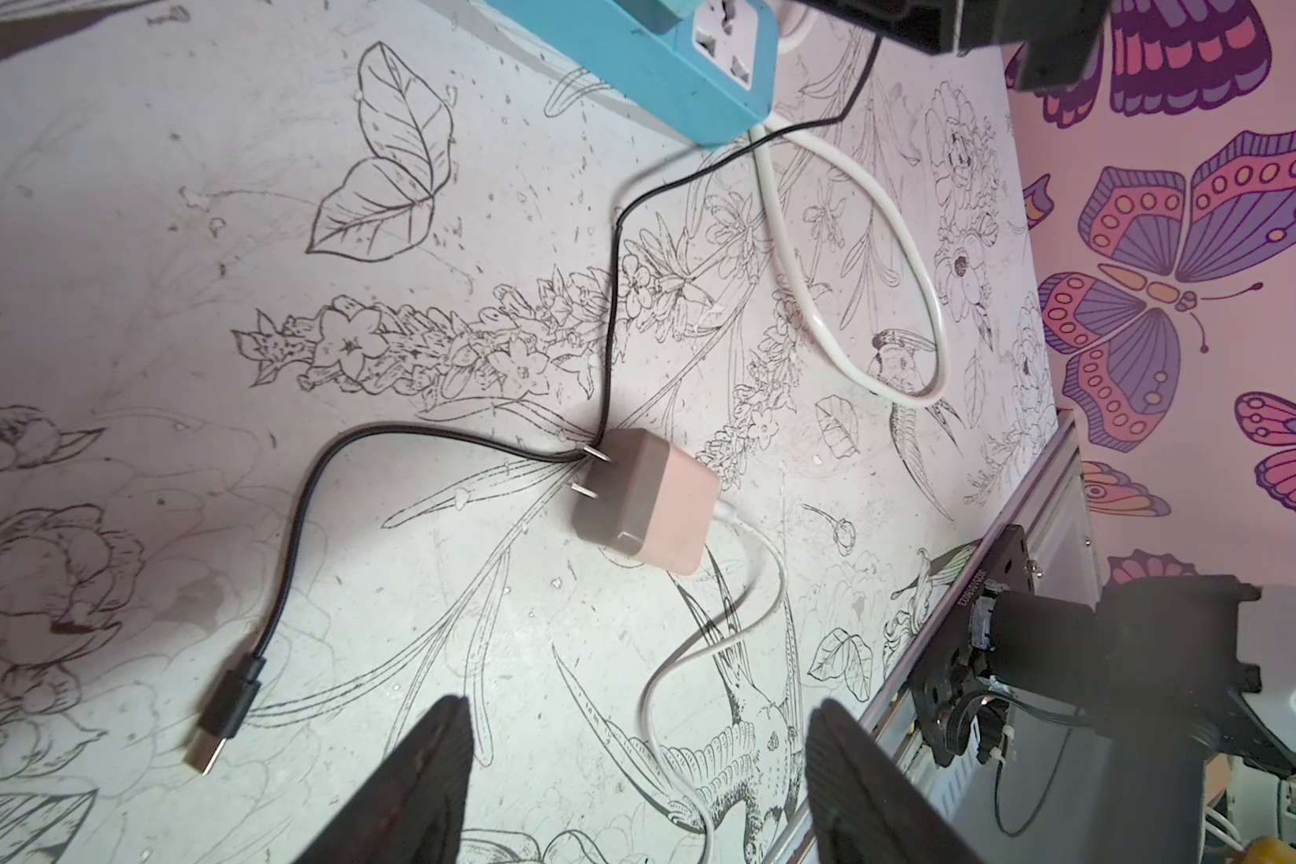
If the black plug were pushed sideways toward the image's middle, would it go left or right?
right

Would the blue power strip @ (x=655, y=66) have a smaller row number than the pink wall adapter in an image array where row 0 is the top?
yes

If the black plug got shoved away from the blue power strip, would it move to the right from the camera's view?
no

